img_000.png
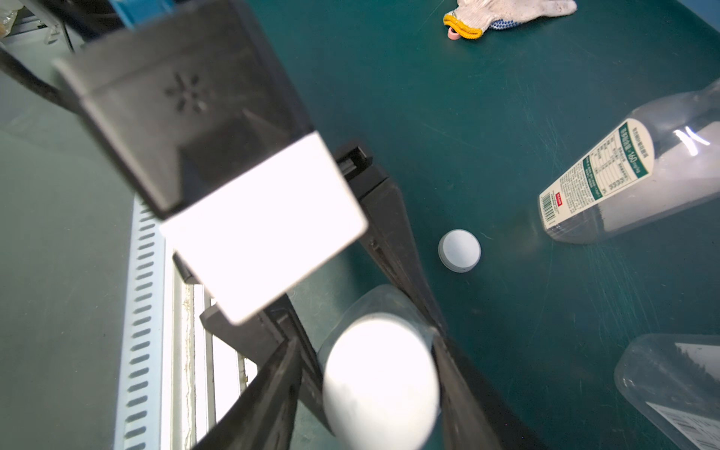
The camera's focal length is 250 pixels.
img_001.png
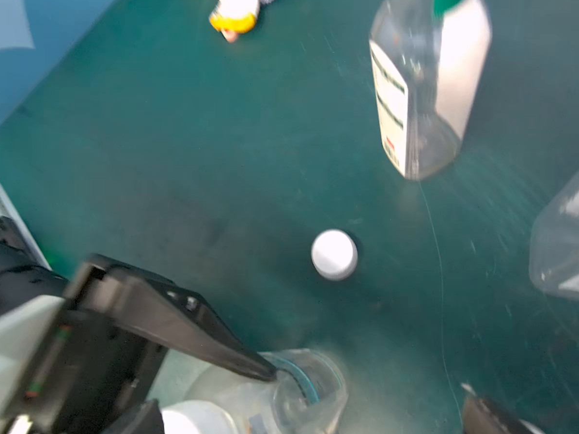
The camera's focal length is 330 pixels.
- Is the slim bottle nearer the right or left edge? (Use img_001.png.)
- right
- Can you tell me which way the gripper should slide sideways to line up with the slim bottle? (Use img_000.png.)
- right
